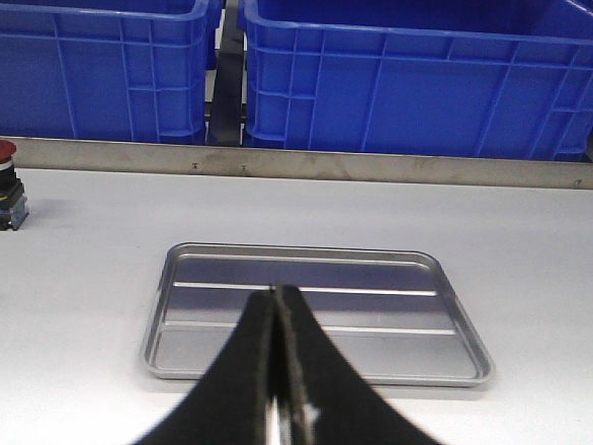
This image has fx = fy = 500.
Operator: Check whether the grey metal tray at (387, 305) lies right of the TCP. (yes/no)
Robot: yes
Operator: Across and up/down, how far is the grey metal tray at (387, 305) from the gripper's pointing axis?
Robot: right by 9.2 centimetres, then down by 15.5 centimetres
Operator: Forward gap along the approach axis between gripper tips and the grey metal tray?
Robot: 24.3 centimetres
